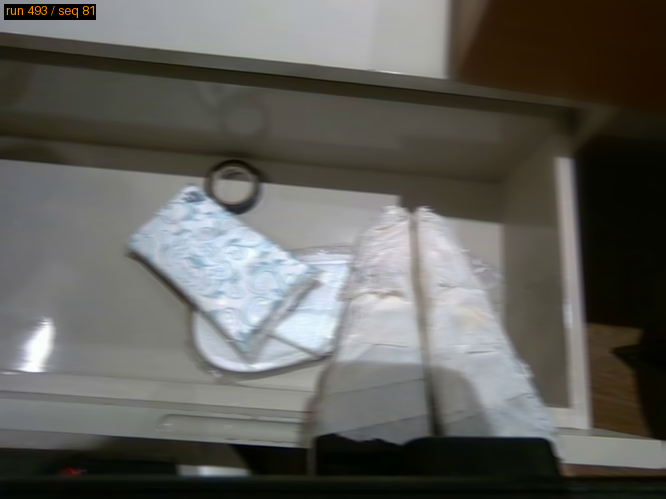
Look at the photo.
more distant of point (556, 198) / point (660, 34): Point (556, 198).
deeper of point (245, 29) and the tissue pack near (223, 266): The tissue pack near (223, 266).
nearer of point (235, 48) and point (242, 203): Point (235, 48).
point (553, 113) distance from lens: 0.390 m.
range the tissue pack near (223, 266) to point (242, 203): 0.105 m.
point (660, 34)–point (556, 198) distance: 0.148 m.
